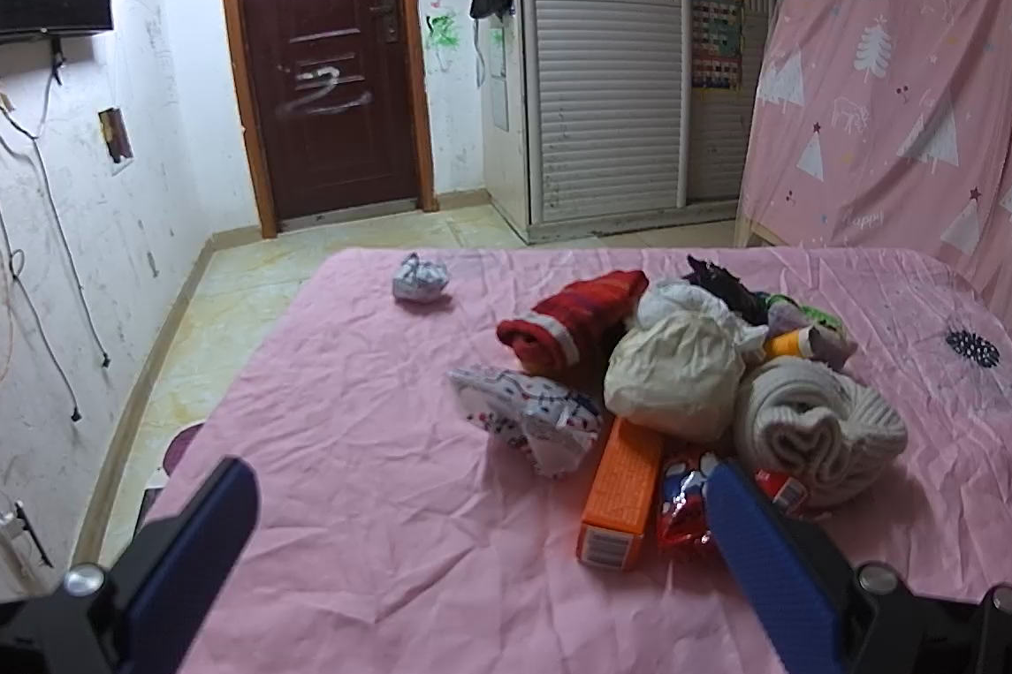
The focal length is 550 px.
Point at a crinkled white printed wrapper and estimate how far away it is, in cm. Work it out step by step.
Location: (540, 417)
Edge pixels: (476, 366), (587, 453)
Size in pixels = √((587 − 476)² + (453 − 366)²) = 141 px
Real size ≈ 6.1 cm
Depth = focal length × real size / size in pixels = 550 × 6.1 / 141 = 23.8 cm
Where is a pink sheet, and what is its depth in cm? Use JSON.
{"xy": [407, 672], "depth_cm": 15.5}
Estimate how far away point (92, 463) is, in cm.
106.8
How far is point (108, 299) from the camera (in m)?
1.34
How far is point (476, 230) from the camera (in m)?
2.51
